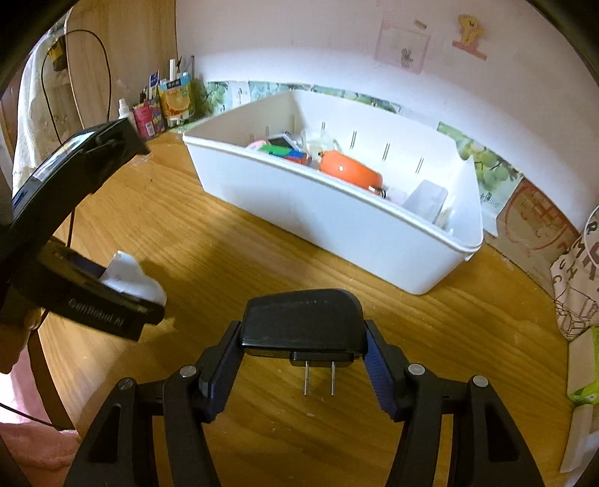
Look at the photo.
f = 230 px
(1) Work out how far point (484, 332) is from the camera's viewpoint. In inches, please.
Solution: 7.0 inches
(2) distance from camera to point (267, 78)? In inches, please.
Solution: 13.0 inches
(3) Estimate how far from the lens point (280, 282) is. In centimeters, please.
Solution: 20.2 centimeters
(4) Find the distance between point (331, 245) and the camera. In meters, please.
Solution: 0.210 meters
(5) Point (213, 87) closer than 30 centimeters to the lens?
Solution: No
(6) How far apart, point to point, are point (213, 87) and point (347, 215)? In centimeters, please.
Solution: 50.4 centimeters
